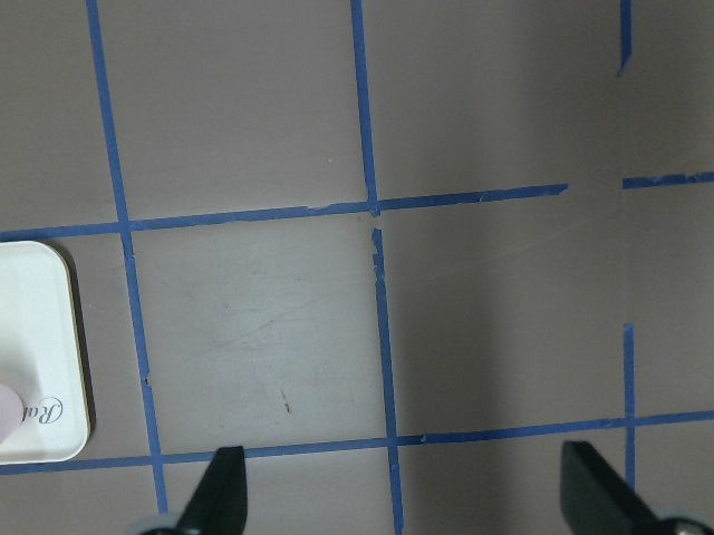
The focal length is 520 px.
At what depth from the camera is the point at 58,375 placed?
51.5 cm

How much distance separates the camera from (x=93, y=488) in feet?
1.751

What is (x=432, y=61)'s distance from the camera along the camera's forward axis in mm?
477

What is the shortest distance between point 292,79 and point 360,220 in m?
0.144

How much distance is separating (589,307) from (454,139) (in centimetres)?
21.0

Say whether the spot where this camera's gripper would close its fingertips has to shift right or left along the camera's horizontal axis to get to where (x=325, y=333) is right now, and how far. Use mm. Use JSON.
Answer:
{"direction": "left", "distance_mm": 47}

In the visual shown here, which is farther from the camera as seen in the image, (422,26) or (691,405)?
(691,405)

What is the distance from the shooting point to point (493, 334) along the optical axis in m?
0.511

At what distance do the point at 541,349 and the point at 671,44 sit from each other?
30.9cm

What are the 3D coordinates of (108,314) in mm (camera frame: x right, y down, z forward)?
(-248, 45, 510)

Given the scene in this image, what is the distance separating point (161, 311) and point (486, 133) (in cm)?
35.8

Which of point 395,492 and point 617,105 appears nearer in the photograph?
point 617,105

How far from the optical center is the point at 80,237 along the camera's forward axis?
50.0cm

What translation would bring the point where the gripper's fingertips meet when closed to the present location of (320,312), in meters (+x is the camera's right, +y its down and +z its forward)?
(-0.051, -0.015, 0.349)

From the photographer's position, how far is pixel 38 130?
487 mm

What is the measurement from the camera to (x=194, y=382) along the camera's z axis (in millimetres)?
519

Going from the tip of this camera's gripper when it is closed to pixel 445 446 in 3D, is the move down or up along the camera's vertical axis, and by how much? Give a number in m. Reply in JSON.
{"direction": "down", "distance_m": 0.123}

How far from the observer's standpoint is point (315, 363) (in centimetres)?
51.6

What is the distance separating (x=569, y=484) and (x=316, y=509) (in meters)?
0.451

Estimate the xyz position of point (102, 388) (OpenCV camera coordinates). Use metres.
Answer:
(-0.259, 0.120, 0.520)

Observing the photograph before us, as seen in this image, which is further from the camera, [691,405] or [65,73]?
[691,405]

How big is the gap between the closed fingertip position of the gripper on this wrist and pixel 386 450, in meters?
0.389

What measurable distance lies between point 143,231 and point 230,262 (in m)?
0.088

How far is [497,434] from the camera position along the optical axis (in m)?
0.525

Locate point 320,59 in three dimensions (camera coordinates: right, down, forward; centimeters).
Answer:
(-3.6, -19.4, 47.7)
